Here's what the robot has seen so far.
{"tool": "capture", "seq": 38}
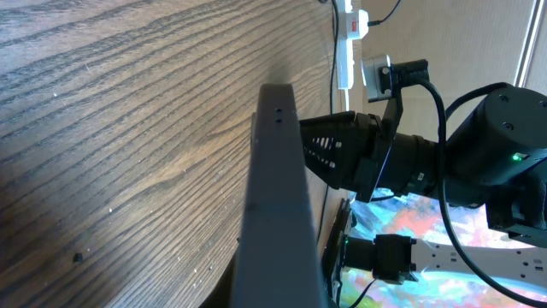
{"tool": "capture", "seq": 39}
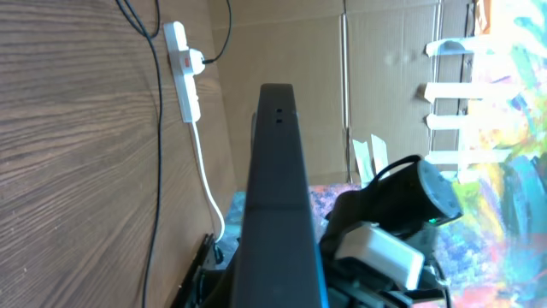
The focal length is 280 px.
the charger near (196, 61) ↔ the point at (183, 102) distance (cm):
9.0
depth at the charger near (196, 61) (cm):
56.8
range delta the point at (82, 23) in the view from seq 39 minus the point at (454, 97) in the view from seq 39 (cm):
-63.2
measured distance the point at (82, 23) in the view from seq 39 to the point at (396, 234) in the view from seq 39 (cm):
42.3
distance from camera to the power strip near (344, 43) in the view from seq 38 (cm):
54.8
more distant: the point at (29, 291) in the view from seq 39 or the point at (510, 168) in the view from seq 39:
point at (510, 168) in the view from seq 39
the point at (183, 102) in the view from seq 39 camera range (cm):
60.0
